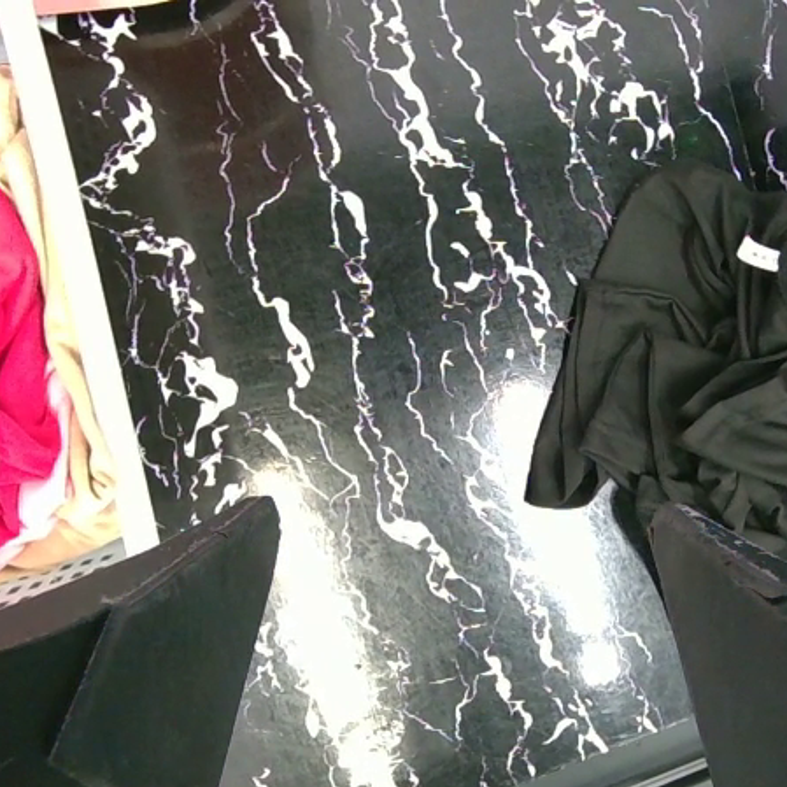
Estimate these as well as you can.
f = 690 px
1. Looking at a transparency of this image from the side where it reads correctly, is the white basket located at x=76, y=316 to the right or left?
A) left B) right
A)
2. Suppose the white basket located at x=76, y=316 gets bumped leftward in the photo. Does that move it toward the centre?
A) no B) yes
A)
